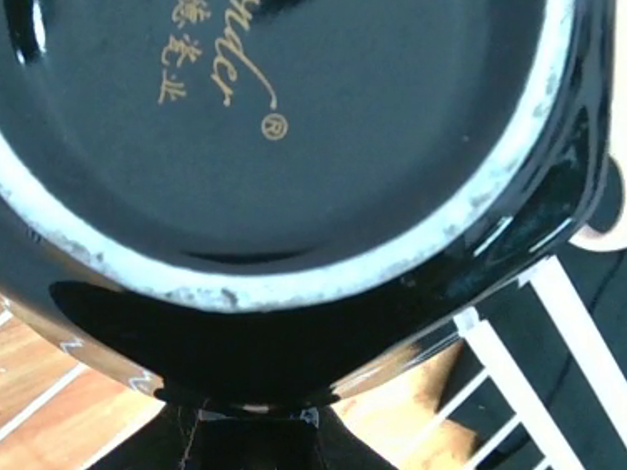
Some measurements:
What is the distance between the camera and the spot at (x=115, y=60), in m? 0.077m.
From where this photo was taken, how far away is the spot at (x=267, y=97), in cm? I'd estimate 7.8cm.
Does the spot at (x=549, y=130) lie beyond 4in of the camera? No
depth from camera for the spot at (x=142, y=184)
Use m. 0.076m, roughly.
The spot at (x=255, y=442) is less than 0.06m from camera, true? No
